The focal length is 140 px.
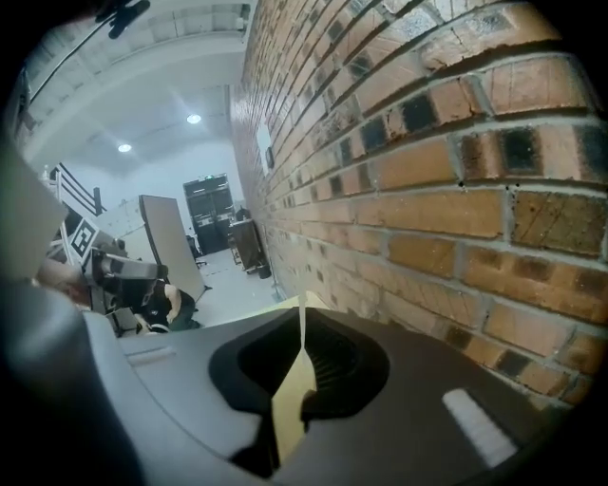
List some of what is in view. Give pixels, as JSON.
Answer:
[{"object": "card", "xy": [302, 308]}]

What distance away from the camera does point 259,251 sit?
2772mm

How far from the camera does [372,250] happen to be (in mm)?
259

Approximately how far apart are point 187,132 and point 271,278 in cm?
626.6

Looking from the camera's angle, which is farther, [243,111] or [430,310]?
[243,111]

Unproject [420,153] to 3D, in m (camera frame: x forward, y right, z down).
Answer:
(0.132, 0.142, -0.104)

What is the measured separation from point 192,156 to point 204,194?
1.568 m

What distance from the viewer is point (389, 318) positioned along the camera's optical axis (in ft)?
0.832

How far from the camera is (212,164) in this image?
15.039ft

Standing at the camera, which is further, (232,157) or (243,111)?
(232,157)

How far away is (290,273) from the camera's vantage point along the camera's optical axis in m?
1.043

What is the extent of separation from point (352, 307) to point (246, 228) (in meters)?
2.606

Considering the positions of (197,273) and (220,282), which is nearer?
(197,273)

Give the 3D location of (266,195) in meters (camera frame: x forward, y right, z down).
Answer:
(1.033, -0.283, -0.323)

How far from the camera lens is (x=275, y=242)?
1.202 metres

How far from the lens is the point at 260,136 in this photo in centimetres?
74.9

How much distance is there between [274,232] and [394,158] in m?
1.076

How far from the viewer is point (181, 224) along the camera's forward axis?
7.016 feet
